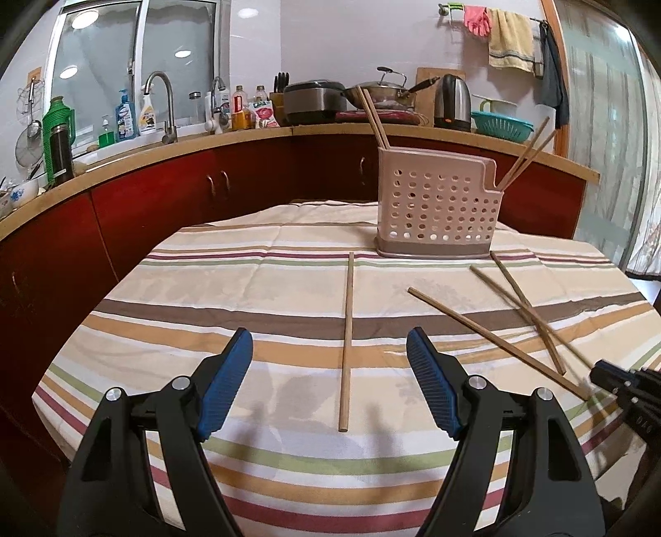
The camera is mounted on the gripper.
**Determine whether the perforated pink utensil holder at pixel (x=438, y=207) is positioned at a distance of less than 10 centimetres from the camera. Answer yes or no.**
no

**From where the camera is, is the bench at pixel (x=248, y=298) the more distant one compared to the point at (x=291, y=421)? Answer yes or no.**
yes

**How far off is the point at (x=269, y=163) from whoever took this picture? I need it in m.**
0.894 metres

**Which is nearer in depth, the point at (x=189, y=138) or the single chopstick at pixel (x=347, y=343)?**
the single chopstick at pixel (x=347, y=343)

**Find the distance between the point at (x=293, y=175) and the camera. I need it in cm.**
102.8 centimetres

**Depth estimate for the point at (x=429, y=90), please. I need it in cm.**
97.2 centimetres

